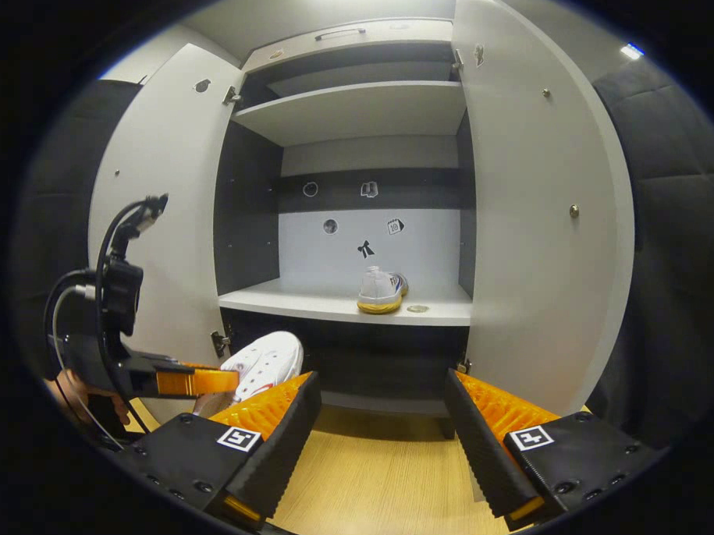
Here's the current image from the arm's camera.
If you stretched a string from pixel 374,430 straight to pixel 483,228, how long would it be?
Close to 47.4 cm.
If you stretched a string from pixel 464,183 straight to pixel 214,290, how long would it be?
Close to 57.5 cm.
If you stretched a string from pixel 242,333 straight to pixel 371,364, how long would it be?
Close to 30.2 cm.
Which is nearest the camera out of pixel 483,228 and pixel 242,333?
It looks like pixel 483,228 is nearer.
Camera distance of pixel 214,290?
Estimated at 43.3 cm.
